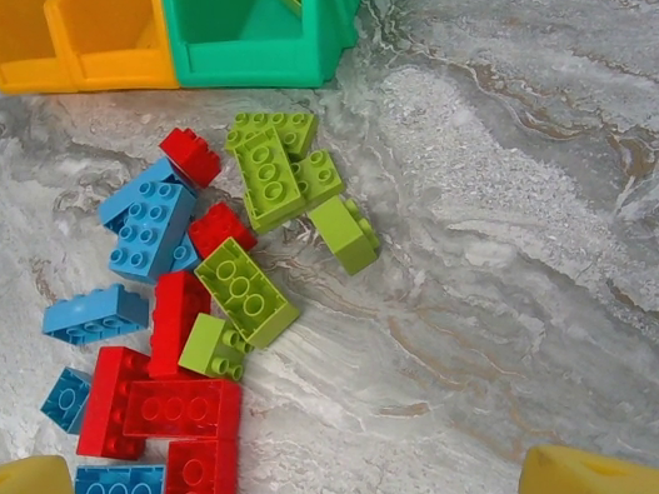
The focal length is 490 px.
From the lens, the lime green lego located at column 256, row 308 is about 28.4 cm away.
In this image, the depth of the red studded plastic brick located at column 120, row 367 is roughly 28.7 cm.
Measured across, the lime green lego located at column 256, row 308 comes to 3.3 cm.
